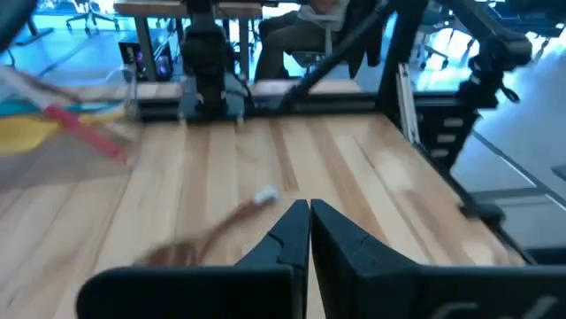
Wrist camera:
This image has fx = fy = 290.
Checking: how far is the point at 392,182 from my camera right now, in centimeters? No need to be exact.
roughly 44 centimeters
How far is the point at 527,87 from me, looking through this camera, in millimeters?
roughly 3159 millimeters
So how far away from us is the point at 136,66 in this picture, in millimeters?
roughly 2178 millimeters
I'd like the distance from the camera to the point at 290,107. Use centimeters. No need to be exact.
roughly 57 centimeters
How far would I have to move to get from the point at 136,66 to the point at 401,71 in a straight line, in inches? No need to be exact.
roughly 86 inches
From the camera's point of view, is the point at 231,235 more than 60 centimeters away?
no
